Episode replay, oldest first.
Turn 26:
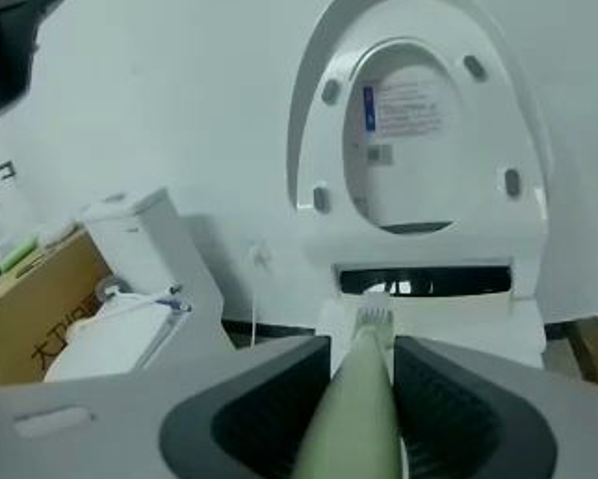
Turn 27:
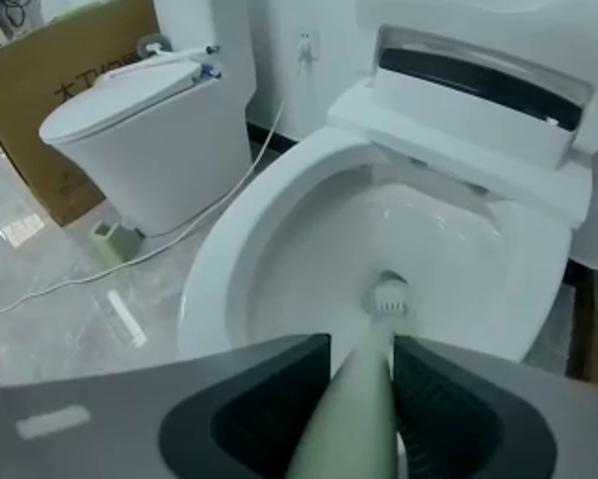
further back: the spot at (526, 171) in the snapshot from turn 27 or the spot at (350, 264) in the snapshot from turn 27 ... spot at (350, 264) in the snapshot from turn 27
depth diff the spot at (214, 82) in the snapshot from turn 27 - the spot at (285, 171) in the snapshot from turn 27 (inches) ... 11.9
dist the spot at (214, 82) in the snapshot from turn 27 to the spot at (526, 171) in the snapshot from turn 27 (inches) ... 28.7
